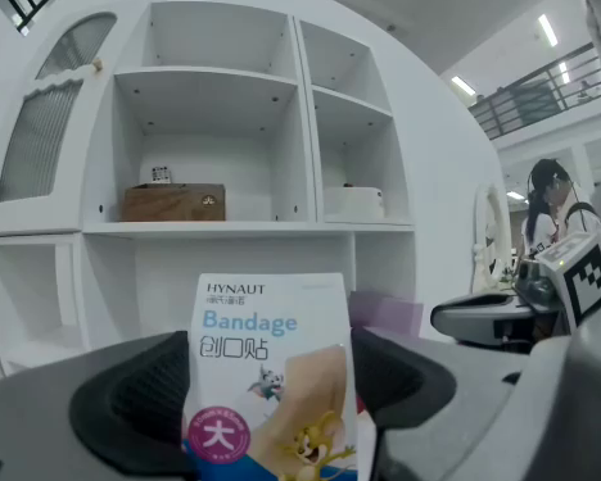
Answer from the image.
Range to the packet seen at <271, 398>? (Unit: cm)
That's 6.7 centimeters.

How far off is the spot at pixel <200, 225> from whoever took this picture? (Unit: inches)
Maybe 10.8 inches.

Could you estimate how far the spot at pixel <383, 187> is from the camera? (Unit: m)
The camera is 0.543 meters from the spot at pixel <383, 187>.

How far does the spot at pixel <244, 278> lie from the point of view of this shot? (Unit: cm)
Close to 9.3 centimeters.

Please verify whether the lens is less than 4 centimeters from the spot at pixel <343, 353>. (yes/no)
No.

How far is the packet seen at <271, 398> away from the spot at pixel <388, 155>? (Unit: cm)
Looks like 60.1 centimeters.

